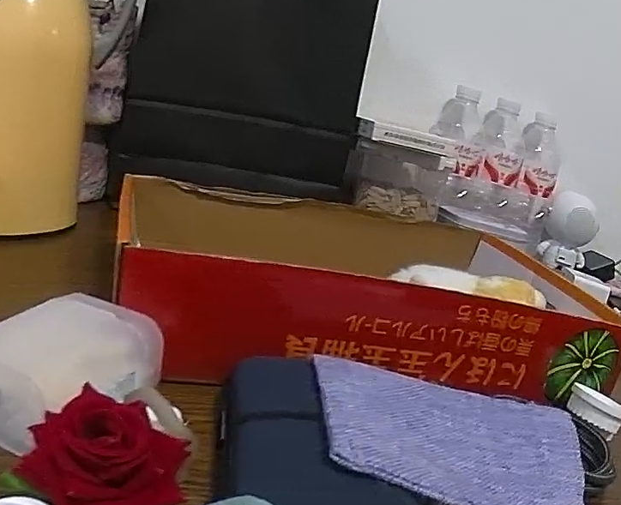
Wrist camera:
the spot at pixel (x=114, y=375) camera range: 10.0 inches
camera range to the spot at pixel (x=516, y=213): 33.2 inches
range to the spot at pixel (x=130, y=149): 26.9 inches
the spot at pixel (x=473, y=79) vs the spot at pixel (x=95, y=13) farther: The spot at pixel (x=473, y=79)
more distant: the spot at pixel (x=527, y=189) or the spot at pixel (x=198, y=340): The spot at pixel (x=527, y=189)
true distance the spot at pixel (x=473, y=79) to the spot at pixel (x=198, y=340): 25.8 inches
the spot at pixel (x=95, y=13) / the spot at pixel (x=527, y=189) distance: 22.6 inches
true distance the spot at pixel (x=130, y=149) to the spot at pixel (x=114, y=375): 18.7 inches
